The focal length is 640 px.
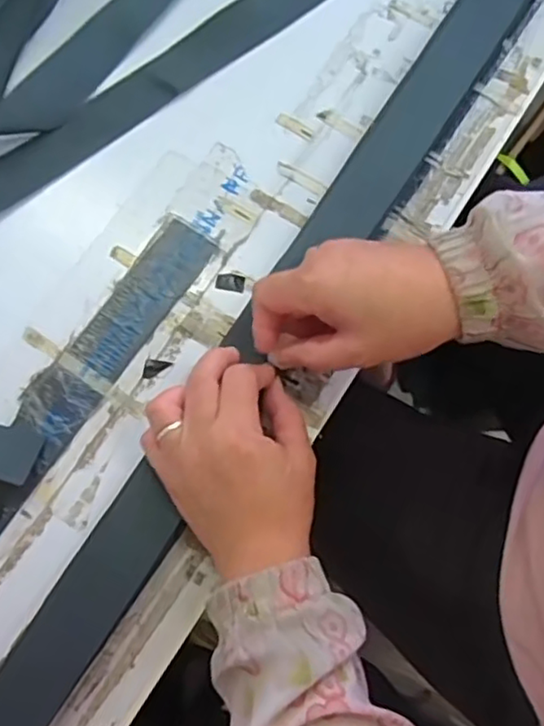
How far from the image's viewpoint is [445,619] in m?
0.443

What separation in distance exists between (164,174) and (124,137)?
4.2cm

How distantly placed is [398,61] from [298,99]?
0.084 meters

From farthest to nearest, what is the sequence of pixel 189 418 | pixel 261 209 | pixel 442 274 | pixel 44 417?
pixel 261 209 > pixel 44 417 > pixel 189 418 > pixel 442 274

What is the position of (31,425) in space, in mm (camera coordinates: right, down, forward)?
(-159, 41, 418)

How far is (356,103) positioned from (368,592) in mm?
359

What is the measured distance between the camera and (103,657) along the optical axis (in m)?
0.395

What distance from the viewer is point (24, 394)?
42.4 cm

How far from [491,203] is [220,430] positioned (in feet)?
0.629

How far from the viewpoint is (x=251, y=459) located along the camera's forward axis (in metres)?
0.349

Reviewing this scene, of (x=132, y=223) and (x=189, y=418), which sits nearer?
(x=189, y=418)

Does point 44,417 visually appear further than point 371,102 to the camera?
No

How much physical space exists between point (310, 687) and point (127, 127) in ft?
1.280

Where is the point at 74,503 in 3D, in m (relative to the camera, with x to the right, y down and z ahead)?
(-0.129, 0.091, 0.413)

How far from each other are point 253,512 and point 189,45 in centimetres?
35.9

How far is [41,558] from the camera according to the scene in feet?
1.325

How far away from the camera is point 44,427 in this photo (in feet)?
1.370

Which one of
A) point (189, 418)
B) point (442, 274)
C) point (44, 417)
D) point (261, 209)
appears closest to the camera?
point (442, 274)

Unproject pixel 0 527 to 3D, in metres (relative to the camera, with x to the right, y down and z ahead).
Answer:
(-0.176, 0.106, 0.408)

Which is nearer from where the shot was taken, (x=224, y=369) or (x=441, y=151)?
(x=224, y=369)

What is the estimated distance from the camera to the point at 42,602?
0.399 meters

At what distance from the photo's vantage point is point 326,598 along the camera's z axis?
0.344 meters

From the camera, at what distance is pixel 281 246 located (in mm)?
463
